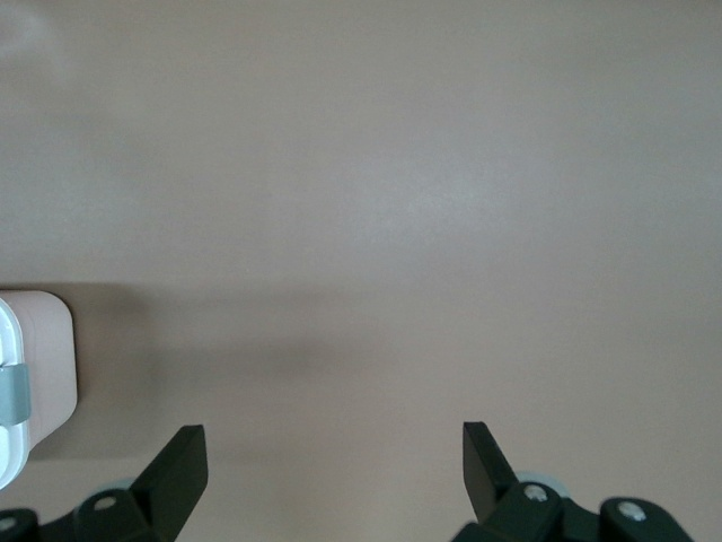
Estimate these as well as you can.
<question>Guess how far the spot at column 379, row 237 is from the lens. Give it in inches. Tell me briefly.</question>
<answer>Roughly 24.1 in.</answer>
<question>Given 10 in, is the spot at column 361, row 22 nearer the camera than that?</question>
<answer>No</answer>
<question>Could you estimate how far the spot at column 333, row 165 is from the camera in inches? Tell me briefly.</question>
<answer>Somewhere near 23.7 in.</answer>
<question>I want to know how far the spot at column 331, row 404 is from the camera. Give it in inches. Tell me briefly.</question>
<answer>About 24.9 in from the camera.</answer>
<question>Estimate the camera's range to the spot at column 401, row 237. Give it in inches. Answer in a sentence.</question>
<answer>It's 24.1 in away.</answer>
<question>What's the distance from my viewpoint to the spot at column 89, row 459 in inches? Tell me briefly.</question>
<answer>Around 25.1 in.</answer>
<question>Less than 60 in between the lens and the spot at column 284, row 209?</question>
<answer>Yes</answer>
